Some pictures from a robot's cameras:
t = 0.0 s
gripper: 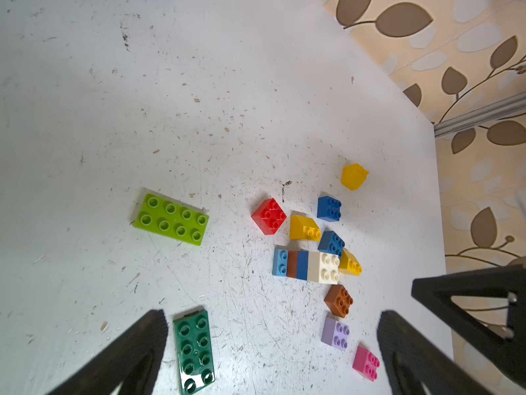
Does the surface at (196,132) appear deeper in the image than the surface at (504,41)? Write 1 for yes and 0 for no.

0

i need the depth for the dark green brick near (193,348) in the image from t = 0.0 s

0.212 metres

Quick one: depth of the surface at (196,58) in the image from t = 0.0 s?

0.272 metres

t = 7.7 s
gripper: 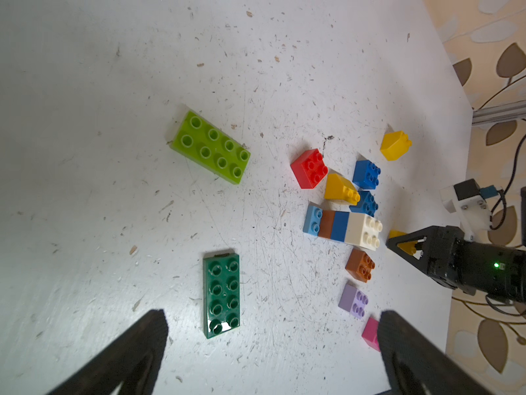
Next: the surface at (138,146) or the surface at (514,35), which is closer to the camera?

The surface at (138,146)

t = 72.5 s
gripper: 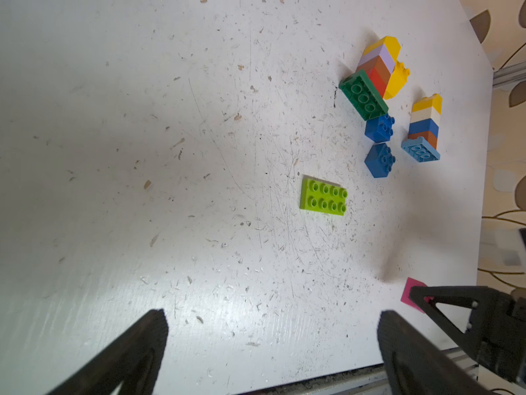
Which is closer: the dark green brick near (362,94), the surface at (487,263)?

The dark green brick near (362,94)

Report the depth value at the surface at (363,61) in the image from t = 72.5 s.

0.288 metres

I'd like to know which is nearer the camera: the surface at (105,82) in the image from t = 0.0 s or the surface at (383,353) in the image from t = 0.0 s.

The surface at (383,353) in the image from t = 0.0 s

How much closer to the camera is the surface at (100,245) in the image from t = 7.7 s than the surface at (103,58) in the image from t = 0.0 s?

0.061 metres

